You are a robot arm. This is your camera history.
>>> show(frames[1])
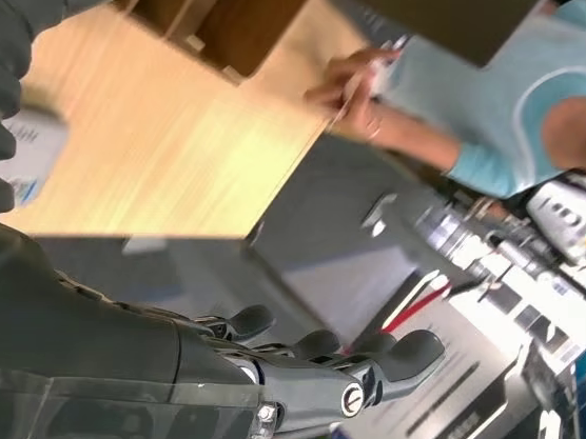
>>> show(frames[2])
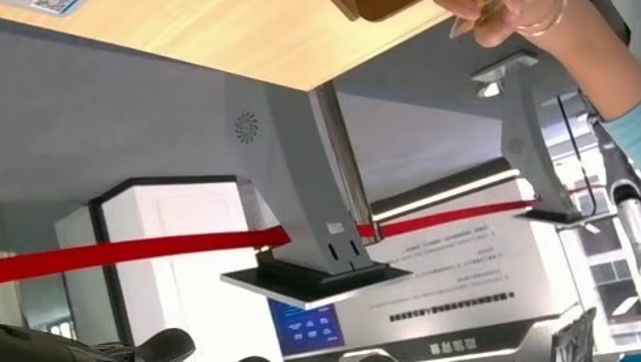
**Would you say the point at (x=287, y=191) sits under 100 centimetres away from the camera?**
no

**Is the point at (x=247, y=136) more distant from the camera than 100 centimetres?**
yes

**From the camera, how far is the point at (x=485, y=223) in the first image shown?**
about 222.7 centimetres

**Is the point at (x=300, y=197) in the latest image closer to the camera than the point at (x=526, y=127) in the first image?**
no

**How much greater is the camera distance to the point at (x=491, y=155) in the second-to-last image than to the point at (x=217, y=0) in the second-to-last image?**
about 52.1 centimetres

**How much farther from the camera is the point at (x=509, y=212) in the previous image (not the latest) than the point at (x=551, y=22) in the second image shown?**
144.7 centimetres

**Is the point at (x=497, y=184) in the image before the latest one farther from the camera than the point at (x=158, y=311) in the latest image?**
no

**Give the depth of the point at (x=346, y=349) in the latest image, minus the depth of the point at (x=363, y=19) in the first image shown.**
846.1 centimetres

